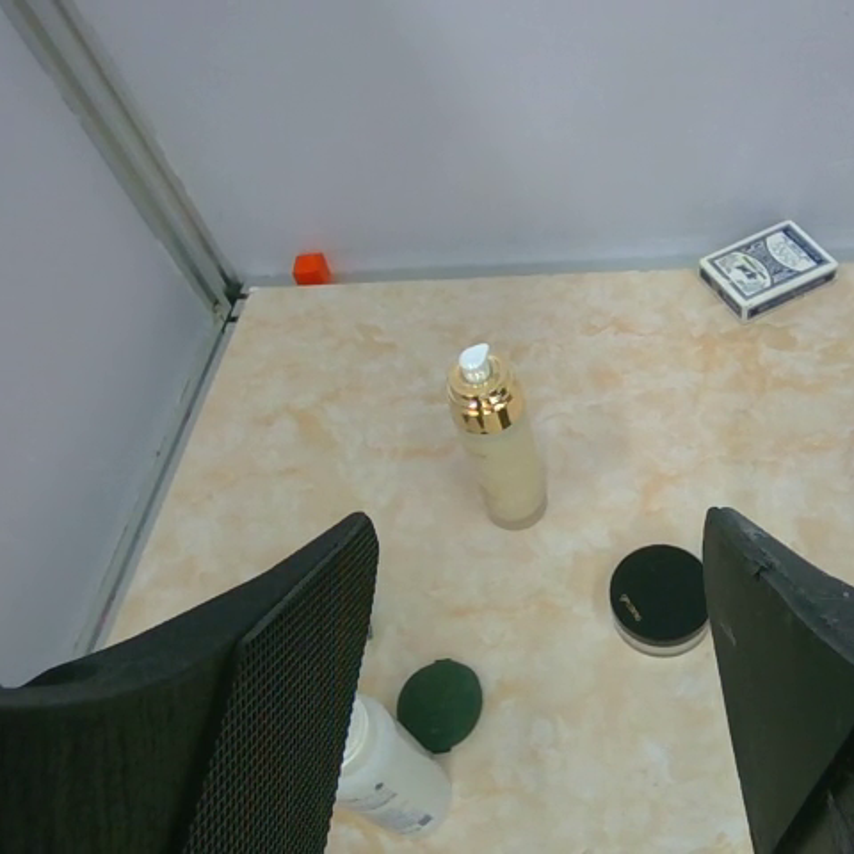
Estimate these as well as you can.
* **deeper object, the white bottle at (386, 774) vs the counter at (840, 410):** The counter.
* **the gold-capped bottle at (495, 445)_width:** 3.9 centimeters.
* **measured distance the black round compact at (659, 596) to the counter at (840, 410):** 20.5 centimeters.
* **line length the dark green round disc at (440, 703) to the gold-capped bottle at (495, 445):** 15.7 centimeters.
